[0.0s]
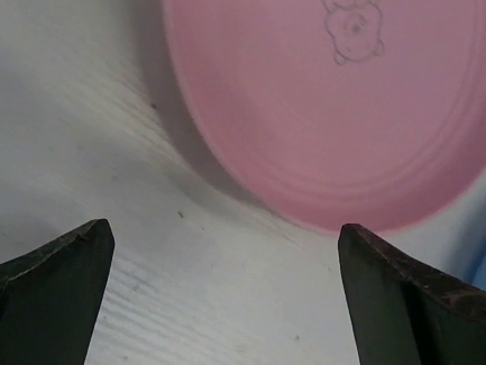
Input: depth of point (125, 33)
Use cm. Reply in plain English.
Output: Point (125, 33) appears at a camera distance of 17.0 cm.
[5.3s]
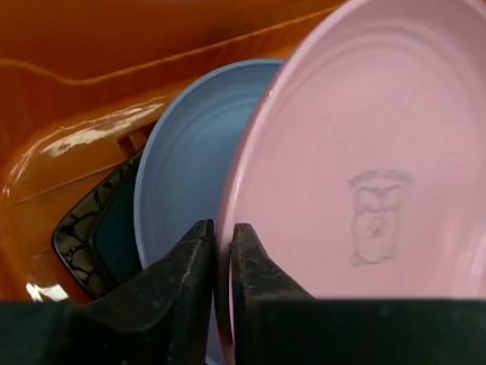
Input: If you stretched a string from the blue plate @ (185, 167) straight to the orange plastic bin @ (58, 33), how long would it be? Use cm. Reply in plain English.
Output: Measured point to point, the blue plate @ (185, 167) and the orange plastic bin @ (58, 33) are 9.3 cm apart.
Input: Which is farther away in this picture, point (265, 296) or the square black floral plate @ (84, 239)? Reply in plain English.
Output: Of the two, point (265, 296) and the square black floral plate @ (84, 239), the farther is the square black floral plate @ (84, 239).
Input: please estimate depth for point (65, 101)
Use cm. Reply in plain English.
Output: The camera is separated from point (65, 101) by 24.8 cm.
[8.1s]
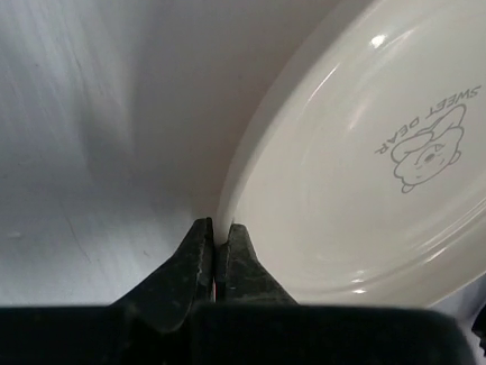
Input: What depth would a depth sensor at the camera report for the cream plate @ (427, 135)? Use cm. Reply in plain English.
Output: From the lens, the cream plate @ (427, 135) is about 16.8 cm away.
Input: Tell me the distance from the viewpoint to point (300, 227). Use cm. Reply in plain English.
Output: The distance from the camera to point (300, 227) is 16.5 cm.
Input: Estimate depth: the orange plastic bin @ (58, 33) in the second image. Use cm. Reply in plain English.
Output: The orange plastic bin @ (58, 33) in the second image sits 18.9 cm from the camera.
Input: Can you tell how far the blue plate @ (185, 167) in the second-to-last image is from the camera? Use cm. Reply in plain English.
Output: The blue plate @ (185, 167) in the second-to-last image lies at roughly 24.5 cm from the camera.
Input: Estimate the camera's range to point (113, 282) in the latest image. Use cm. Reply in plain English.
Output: The depth of point (113, 282) in the latest image is 15.1 cm.
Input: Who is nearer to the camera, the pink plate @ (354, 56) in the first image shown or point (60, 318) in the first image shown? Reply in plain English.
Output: Measured from the camera, the closer of the pink plate @ (354, 56) in the first image shown and point (60, 318) in the first image shown is point (60, 318) in the first image shown.
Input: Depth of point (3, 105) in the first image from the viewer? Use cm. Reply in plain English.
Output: Point (3, 105) in the first image is at a depth of 15.7 cm.
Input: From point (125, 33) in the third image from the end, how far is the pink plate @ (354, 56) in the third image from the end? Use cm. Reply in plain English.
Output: The vector from point (125, 33) in the third image from the end to the pink plate @ (354, 56) in the third image from the end has a length of 11.0 cm.
